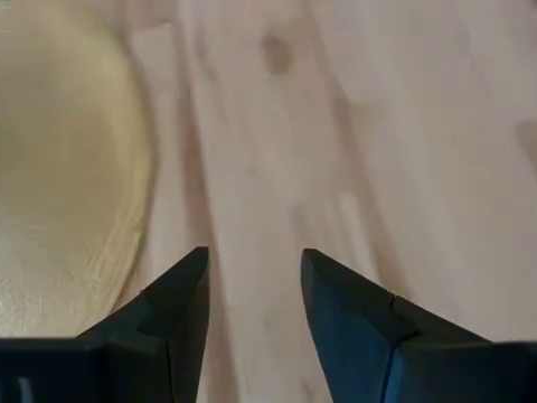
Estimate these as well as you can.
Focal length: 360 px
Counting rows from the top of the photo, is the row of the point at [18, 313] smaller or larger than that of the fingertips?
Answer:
The row number is larger for the point at [18, 313].
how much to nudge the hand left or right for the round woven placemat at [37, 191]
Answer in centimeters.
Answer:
Close to 15.0 cm left.
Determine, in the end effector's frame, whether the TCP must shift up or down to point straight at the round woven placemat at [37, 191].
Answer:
You'd move down.
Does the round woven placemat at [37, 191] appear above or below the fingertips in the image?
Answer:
The round woven placemat at [37, 191] appears above the fingertips in the image.
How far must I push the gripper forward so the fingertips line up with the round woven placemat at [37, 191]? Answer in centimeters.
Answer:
That'd be 15.3 cm.
